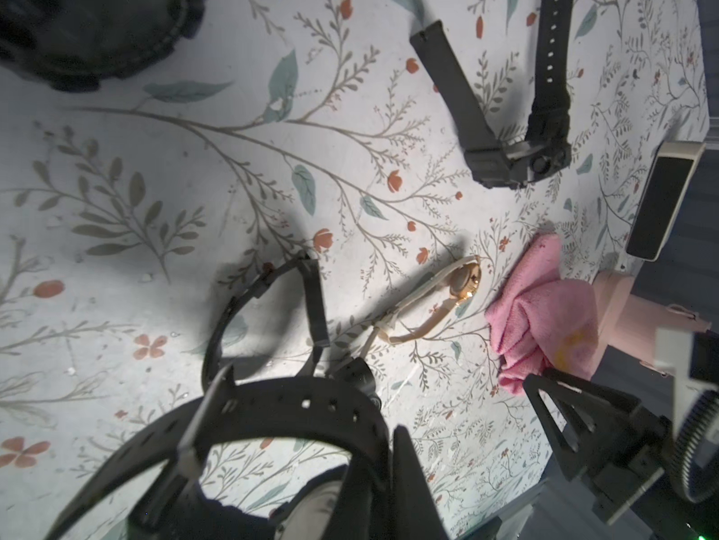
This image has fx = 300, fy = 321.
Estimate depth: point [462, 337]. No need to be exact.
27 cm.
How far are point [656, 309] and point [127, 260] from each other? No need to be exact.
64 cm.
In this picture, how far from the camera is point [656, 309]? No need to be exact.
44 cm.
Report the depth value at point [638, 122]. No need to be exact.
32 cm.
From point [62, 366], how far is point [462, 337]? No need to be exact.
25 cm.
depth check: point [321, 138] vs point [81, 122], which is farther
Point [321, 138].
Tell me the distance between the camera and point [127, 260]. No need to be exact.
12 cm.
